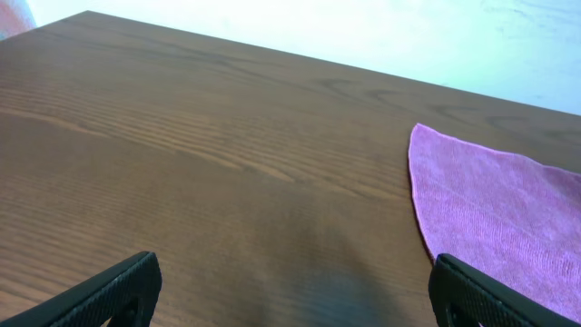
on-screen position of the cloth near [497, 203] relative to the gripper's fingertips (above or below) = Above.
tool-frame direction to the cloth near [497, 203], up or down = Down.
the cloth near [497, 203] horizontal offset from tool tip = 24.2 cm right.
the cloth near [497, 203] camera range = 34.5 cm.
